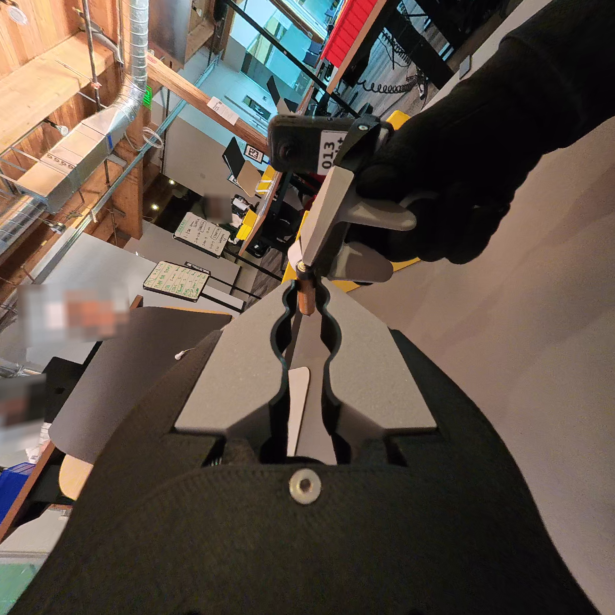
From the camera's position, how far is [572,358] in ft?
0.602

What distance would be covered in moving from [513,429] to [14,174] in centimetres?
485.1

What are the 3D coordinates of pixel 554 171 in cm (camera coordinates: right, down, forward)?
(23.7, -13.1, 24.8)

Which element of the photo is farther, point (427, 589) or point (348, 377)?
point (348, 377)

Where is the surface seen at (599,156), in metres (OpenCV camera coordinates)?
(0.248, -0.128, 0.219)

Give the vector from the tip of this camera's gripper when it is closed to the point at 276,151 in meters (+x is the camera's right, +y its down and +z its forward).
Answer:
(-0.028, -0.126, 0.082)

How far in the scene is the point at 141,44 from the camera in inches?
121.14

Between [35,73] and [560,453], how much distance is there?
483.9 centimetres

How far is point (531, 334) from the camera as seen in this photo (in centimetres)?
21.0

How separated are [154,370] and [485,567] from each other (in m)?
0.539

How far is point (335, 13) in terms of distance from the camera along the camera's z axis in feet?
14.542

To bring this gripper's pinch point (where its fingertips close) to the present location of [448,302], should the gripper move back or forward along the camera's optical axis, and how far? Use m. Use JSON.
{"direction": "forward", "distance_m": 0.139}

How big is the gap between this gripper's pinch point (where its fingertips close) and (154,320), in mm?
502

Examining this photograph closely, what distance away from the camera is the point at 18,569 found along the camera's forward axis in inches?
114.28

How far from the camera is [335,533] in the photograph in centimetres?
4.3

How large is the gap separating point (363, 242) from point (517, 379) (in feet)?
0.542

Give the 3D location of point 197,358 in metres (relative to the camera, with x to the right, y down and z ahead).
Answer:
(-0.035, 0.016, 0.083)

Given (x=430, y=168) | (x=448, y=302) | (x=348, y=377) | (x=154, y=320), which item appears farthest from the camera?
(x=154, y=320)

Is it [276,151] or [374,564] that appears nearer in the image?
[374,564]

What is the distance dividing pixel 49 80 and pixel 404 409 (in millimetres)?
4744

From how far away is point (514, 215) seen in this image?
26.4cm

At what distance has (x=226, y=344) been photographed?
3.49 inches

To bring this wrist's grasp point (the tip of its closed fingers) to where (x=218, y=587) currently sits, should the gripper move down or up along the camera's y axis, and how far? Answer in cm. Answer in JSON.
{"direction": "down", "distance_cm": 5.7}

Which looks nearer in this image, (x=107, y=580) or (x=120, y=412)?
(x=107, y=580)

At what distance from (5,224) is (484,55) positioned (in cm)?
380.1

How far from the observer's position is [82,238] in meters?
4.112

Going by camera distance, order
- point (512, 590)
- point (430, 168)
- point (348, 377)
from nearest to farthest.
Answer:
point (512, 590), point (348, 377), point (430, 168)
